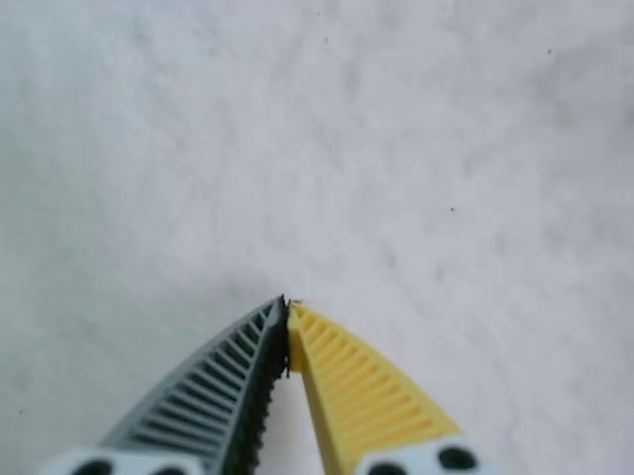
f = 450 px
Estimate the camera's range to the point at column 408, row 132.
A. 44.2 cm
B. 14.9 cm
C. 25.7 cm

B.

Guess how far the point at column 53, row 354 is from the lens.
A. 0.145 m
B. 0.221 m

A.

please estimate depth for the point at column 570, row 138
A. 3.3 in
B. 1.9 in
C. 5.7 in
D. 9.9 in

C.

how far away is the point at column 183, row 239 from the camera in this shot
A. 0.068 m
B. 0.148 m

B.

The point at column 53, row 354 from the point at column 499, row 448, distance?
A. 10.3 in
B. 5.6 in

B.

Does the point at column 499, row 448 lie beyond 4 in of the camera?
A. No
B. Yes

B.

